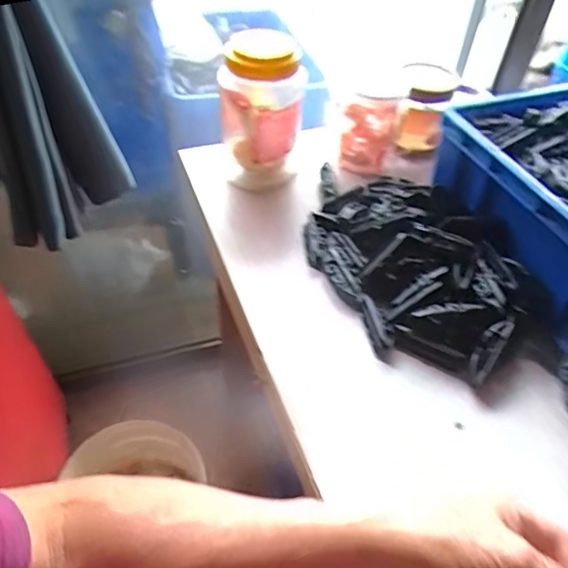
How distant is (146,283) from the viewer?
1.41 m

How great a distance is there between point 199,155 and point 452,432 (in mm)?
503

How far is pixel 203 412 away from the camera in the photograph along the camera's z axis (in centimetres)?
128.9

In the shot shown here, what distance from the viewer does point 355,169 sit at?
0.66m

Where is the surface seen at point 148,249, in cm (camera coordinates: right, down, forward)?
(-38.4, -9.8, 138.3)

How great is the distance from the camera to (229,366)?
4.280 ft

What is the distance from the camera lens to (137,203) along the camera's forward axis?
132.3cm

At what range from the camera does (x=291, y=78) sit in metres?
0.56

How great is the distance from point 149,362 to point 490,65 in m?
1.10

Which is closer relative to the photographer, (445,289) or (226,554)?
(226,554)

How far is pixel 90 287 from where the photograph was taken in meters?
1.34

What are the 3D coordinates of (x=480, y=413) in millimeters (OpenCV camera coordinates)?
(175, 116, 436)

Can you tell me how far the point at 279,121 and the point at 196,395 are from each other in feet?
3.01

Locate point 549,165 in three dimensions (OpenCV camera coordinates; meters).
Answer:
(0.272, -0.121, 0.500)

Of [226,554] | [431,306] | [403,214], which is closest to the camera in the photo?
[226,554]

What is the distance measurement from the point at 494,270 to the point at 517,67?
0.66 meters

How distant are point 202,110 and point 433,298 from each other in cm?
76.5

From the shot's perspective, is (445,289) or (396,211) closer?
(445,289)

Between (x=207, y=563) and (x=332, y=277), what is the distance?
30.0cm

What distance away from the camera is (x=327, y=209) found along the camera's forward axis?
586 millimetres

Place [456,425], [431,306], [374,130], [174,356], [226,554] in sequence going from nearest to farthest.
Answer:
[226,554], [456,425], [431,306], [374,130], [174,356]

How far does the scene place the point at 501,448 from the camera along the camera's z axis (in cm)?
41.3

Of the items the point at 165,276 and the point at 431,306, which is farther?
the point at 165,276
